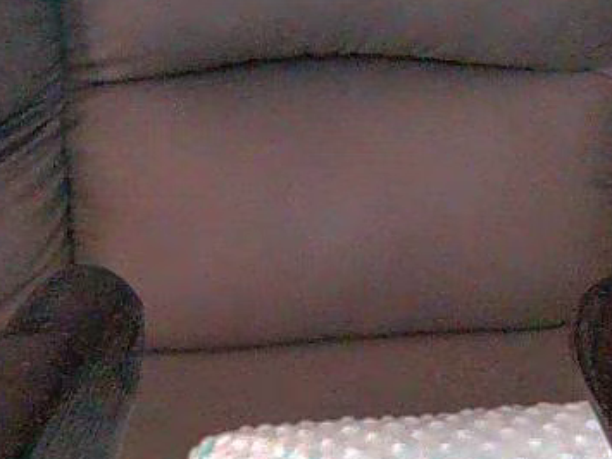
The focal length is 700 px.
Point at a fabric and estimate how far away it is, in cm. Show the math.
Pixel: (311, 199)
Edges: (75, 215), (611, 181)
Size in the image = √((611 - 75)² + (215 - 181)²) = 537 px
Physical size ≈ 50.9 cm
Distance from the camera = focal length · physical size / size in the image = 700 · 50.9 / 537 = 66.4 cm
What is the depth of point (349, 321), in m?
0.632
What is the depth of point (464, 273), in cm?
64.2
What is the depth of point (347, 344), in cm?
63.6
